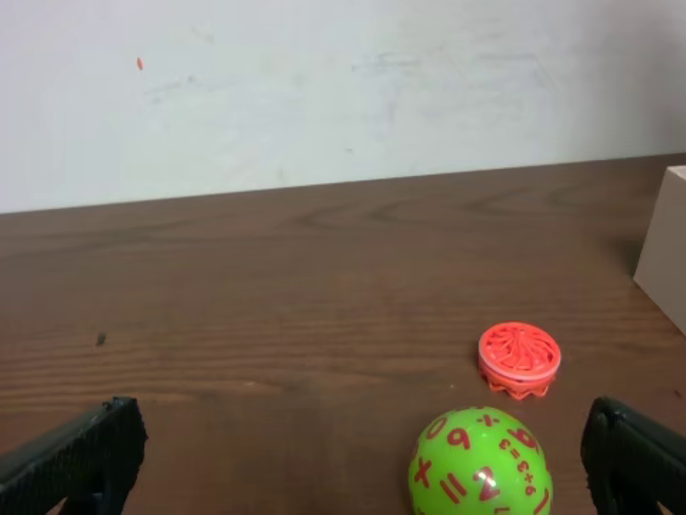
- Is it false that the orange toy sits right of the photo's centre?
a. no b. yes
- a.
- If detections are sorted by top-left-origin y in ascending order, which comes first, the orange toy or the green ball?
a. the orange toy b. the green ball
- a.
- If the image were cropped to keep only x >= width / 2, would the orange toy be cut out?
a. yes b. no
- b.
